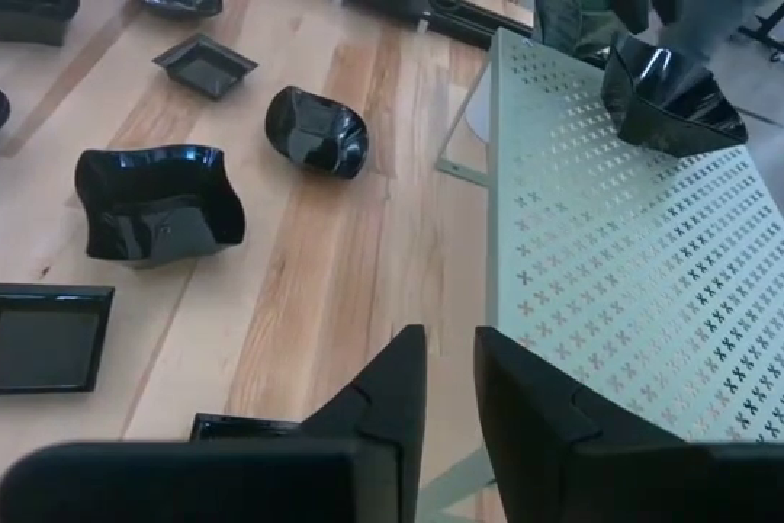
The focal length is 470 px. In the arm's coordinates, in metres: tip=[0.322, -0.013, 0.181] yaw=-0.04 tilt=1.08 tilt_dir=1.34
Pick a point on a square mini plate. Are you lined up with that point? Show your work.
Square mini plate: at (25, 350)
Where the gripper would land, going straight down: (305, 514)
Gap right in the image: about -0.156 m
Gap up in the image: about 0.062 m
Image right, in the arm's axes = (cos(yaw), sin(yaw)) = (cos(-0.04), sin(-0.04)) = (0.999, -0.040)
Image up, in the arm's axes = (-sin(yaw), cos(yaw)) = (0.040, 0.999)
Move = gap right * image right + gap up * image up = -0.156 * (0.999, -0.040) + 0.062 * (0.040, 0.999) = (-0.153, 0.068) m
New position = tip + move = (0.322, -0.013) + (-0.153, 0.068) = (0.169, 0.055) m
Length of the move = sqrt((-0.153)^2 + 0.068^2) = 0.167 m
Lined up (within 0.02 m)? 0.167 >= 0.02, so no
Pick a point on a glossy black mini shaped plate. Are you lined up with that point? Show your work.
Glossy black mini shaped plate: at (315, 130)
Where the gripper would land, going straight down: (305, 514)
Gap right in the image: about -0.036 m (as if seen from straight overhead; perspective puts the point's pixel right of the landing spot)
Gap up in the image: about 0.277 m
Image right, in the arm's axes = (cos(yaw), sin(yaw)) = (cos(-0.04), sin(-0.04)) = (0.999, -0.040)
Image up, in the arm's axes = (-sin(yaw), cos(yaw)) = (0.040, 0.999)
Move = gap right * image right + gap up * image up = -0.036 * (0.999, -0.040) + 0.277 * (0.040, 0.999) = (-0.025, 0.278) m
New position = tip + move = (0.322, -0.013) + (-0.025, 0.278) = (0.297, 0.265) m
Length of the move = sqrt((-0.025)^2 + 0.278^2) = 0.279 m
Lined up (within 0.02 m)? 0.279 >= 0.02, so no
